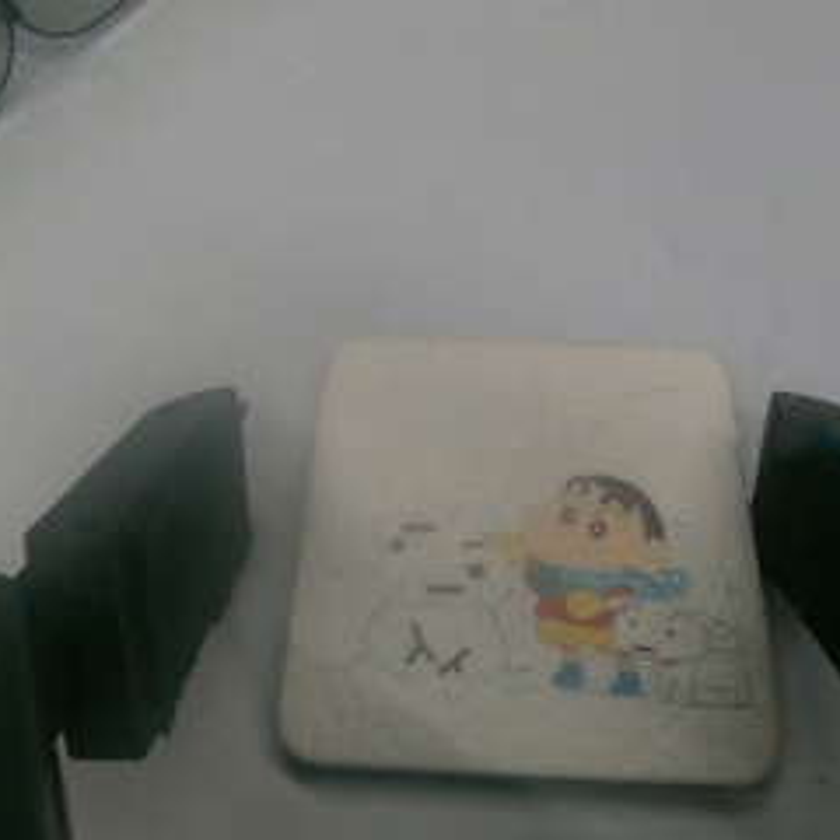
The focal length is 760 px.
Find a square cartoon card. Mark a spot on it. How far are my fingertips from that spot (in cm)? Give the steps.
Where the fingertips would meet: pixel (499, 464), depth ≈ 11.2 cm
Square cartoon card: pixel (526, 638), depth ≈ 9.2 cm
Ahead = object depth - fingertip depth = 9.2 - 11.2 = -2.0 cm
Right of the fingertips ≈ 0.2 cm
Down from the fingertips ≈ 2.0 cm
Total distance = √(ahead² + right² + down²) = √((-2.0)² + 0.2² + 2.0²) = 2.8 cm
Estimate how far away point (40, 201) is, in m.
0.131
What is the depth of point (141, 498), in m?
0.067
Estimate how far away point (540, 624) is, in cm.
9.2
